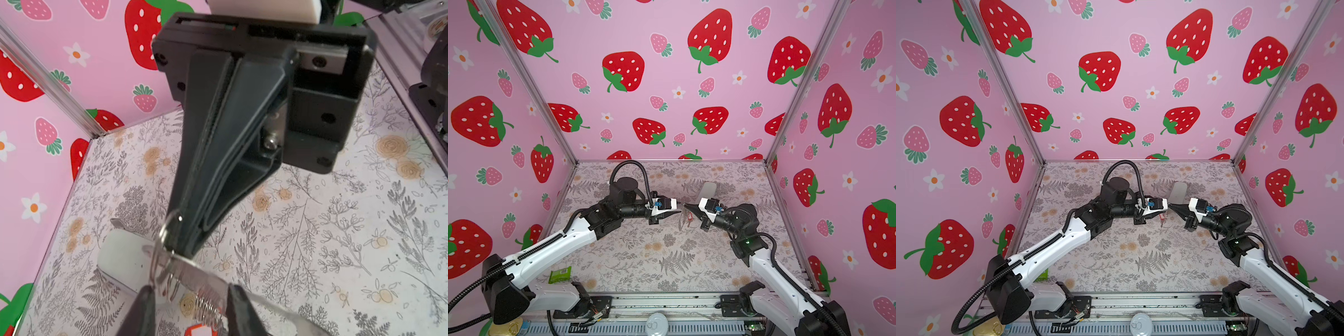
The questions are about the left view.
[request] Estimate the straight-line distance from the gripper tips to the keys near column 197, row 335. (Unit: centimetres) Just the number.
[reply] 34.0
